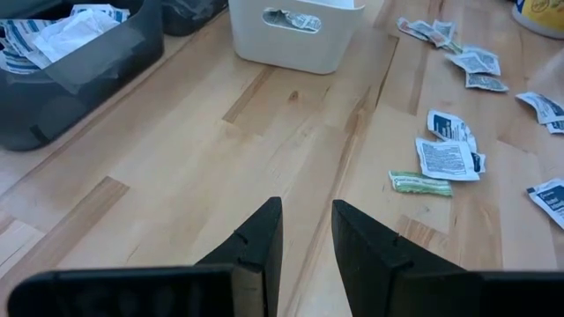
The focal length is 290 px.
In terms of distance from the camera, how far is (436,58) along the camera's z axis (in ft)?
1.301

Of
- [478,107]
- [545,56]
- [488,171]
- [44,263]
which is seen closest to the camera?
[44,263]

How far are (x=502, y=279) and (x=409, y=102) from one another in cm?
33.2

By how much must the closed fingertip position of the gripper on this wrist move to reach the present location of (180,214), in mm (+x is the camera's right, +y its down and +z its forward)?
(-93, 23, 116)

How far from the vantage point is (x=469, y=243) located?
0.789 ft

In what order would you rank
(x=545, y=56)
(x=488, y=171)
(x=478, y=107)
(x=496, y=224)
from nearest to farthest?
(x=496, y=224), (x=488, y=171), (x=478, y=107), (x=545, y=56)

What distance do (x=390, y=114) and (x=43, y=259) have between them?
1.098 feet

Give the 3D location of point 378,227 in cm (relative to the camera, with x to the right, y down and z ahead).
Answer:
(2.7, 1.9, 8.1)

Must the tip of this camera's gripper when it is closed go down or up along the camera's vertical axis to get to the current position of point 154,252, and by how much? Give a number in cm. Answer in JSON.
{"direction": "down", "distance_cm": 4.7}

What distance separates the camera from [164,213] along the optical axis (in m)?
0.224

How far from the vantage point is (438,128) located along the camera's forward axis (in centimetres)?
31.2

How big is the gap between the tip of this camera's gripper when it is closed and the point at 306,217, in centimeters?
13.0

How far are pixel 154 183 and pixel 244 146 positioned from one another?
8.4 centimetres

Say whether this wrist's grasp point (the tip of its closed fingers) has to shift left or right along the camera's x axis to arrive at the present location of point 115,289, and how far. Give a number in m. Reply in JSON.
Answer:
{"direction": "left", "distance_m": 0.032}

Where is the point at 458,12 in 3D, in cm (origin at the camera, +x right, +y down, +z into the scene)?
(30.2, -25.8, 49.0)

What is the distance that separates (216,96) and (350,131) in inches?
5.74

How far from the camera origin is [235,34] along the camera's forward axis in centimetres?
32.3

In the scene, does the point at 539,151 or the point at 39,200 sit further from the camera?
the point at 539,151

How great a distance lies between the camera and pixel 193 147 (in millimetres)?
263

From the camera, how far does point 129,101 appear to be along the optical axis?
285 mm

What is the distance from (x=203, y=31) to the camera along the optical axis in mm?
365

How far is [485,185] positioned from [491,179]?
1.3cm

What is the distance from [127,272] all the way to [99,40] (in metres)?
0.279

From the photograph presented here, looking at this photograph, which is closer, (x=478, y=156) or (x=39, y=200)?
(x=39, y=200)

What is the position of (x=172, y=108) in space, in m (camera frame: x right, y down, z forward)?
(-0.113, -0.053, 0.286)

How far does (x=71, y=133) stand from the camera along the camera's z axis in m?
0.256

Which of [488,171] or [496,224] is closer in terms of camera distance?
[496,224]
